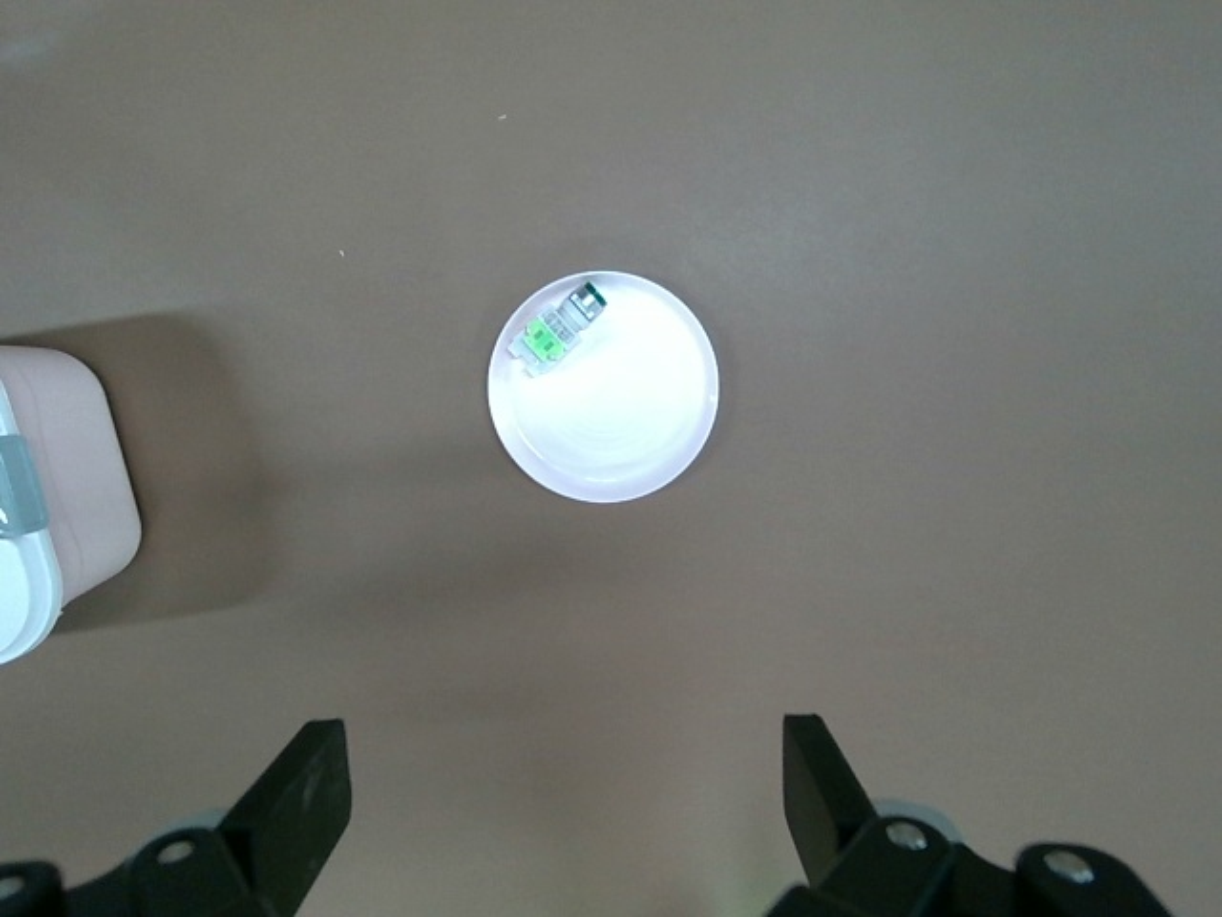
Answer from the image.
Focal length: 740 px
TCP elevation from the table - 0.456 meters
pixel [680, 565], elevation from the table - 0.000 meters
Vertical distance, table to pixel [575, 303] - 0.024 meters
